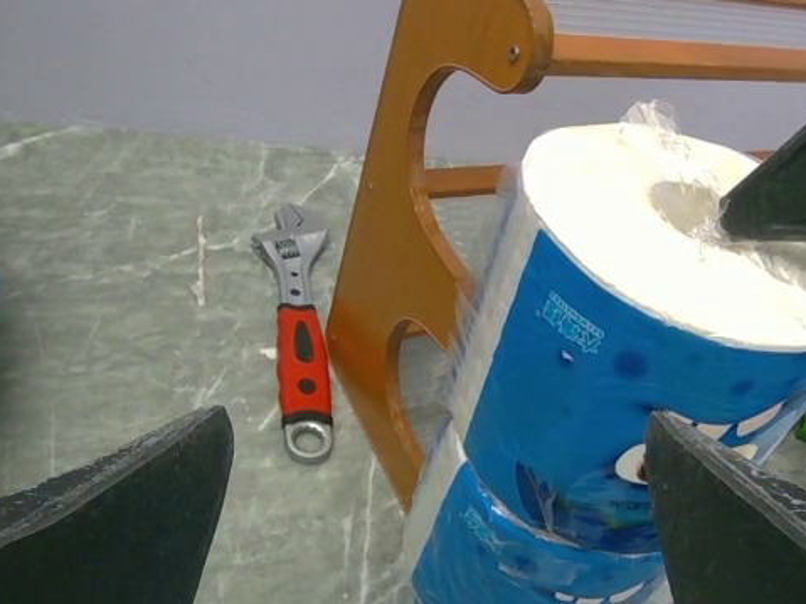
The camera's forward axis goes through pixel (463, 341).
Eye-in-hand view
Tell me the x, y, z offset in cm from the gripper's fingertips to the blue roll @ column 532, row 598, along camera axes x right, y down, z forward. (3.1, 7.8, 11.9)
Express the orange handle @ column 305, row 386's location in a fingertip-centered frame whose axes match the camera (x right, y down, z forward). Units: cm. (-10.5, 1.4, 35.8)
